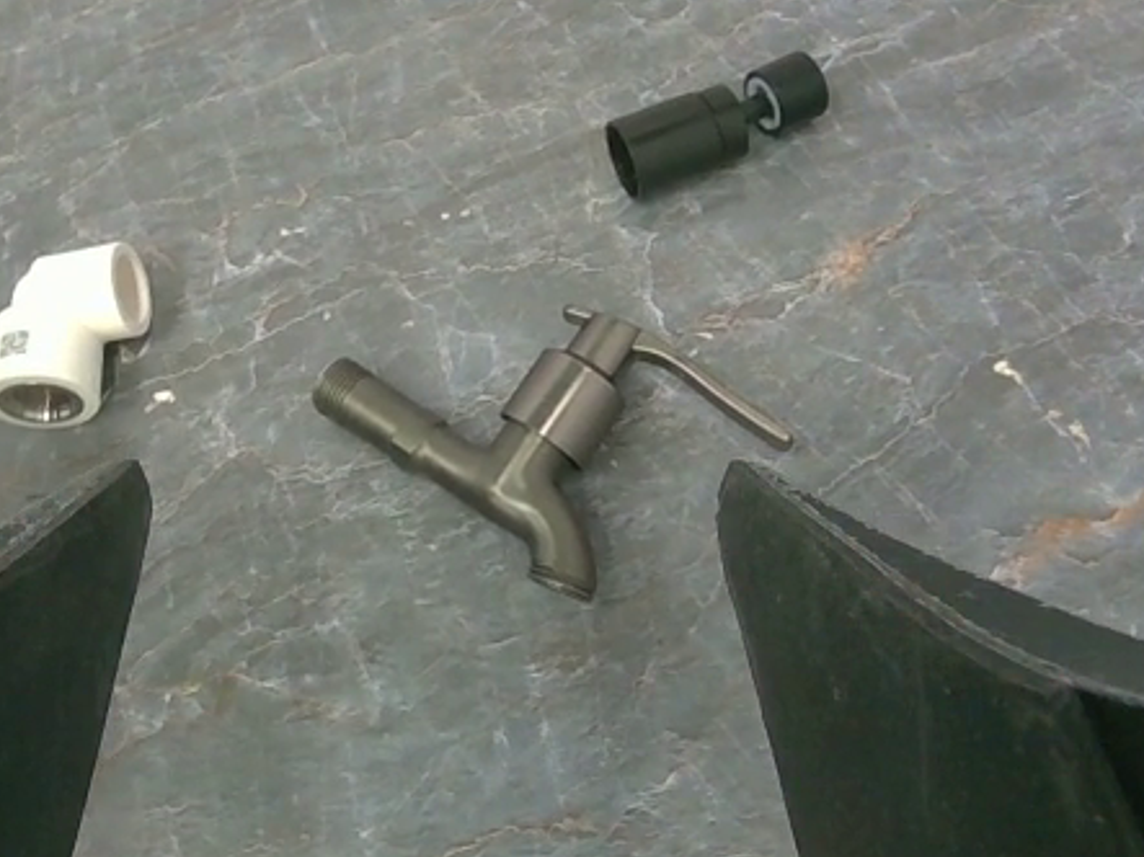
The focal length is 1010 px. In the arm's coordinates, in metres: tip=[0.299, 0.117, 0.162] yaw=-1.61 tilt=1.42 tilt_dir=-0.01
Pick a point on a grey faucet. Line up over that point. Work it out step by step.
Grey faucet: pixel (561, 409)
Spot straight below the gripper: (567, 699)
Offset right in the picture: about 0.008 m
Offset up in the picture: about 0.073 m
Picture right, in the arm's axes = (cos(yaw), sin(yaw)) = (cos(-1.61), sin(-1.61)) = (-0.039, -0.999)
Picture up, in the arm's axes = (-sin(yaw), cos(yaw)) = (0.999, -0.039)
Move = offset right * picture right + offset up * picture up = 0.008 * (-0.039, -0.999) + 0.073 * (0.999, -0.039) = (0.073, -0.011) m
Goal = tip + move = (0.299, 0.117) + (0.073, -0.011) = (0.372, 0.106) m
Length of the move = sqrt(0.073^2 + (-0.011)^2) = 0.074 m
Lined up before moving (within 0.02 m)? 0.074 >= 0.02, so no
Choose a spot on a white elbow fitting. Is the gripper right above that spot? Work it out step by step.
White elbow fitting: pixel (78, 303)
Spot straight below the gripper: (567, 699)
Offset right in the picture: about -0.148 m
Offset up in the picture: about 0.129 m
Picture right, in the arm's axes = (cos(yaw), sin(yaw)) = (cos(-1.61), sin(-1.61)) = (-0.039, -0.999)
Picture up, in the arm's axes = (-sin(yaw), cos(yaw)) = (0.999, -0.039)
Move = offset right * picture right + offset up * picture up = -0.148 * (-0.039, -0.999) + 0.129 * (0.999, -0.039) = (0.135, 0.143) m
Goal = tip + move = (0.299, 0.117) + (0.135, 0.143) = (0.434, 0.260) m
Length of the move = sqrt(0.135^2 + 0.143^2) = 0.197 m
Lined up (within 0.02 m)? 0.197 >= 0.02, so no
